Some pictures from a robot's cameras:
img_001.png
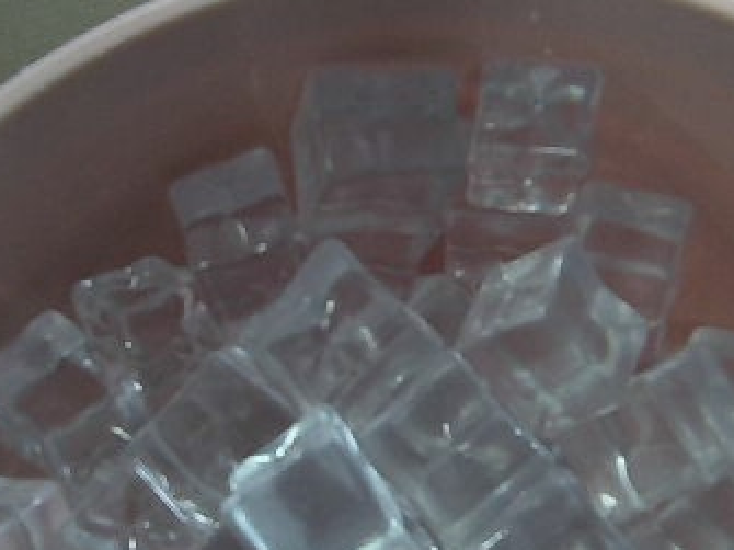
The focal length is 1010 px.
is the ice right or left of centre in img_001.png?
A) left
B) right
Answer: B) right
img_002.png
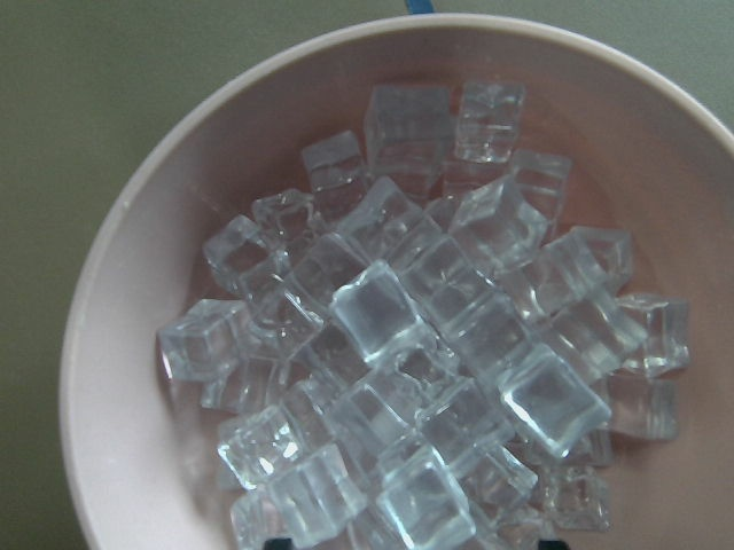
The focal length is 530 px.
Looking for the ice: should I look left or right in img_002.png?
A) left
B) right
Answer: B) right
